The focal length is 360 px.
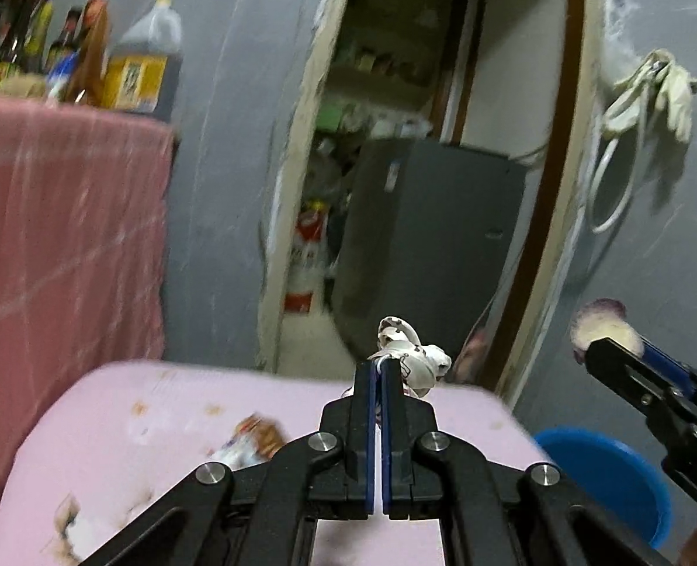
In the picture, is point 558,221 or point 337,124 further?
point 337,124

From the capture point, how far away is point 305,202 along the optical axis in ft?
5.503

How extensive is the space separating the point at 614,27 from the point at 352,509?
1.192m

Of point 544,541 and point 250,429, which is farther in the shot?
point 250,429

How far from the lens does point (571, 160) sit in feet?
2.576

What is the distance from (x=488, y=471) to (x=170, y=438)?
255 mm

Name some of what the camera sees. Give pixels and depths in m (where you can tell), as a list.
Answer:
- dark grey box-shaped cabinet (430, 235): 1.146 m
- crumpled white wrapper (412, 352): 0.141 m
- red checked cloth (21, 247)

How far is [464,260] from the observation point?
1216 mm

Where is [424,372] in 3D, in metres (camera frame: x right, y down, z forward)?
(0.030, 0.036, 0.138)

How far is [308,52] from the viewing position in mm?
579

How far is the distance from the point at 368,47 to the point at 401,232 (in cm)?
129.6

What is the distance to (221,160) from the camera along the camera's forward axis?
0.613m

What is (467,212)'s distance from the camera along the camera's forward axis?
3.788 feet

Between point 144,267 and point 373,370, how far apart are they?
0.495 meters

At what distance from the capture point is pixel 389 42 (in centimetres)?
169.9

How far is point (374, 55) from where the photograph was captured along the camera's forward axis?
67.74 inches

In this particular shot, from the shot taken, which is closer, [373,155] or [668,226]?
[668,226]

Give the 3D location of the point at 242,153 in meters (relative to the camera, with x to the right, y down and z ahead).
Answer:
(-0.201, -0.239, 0.618)
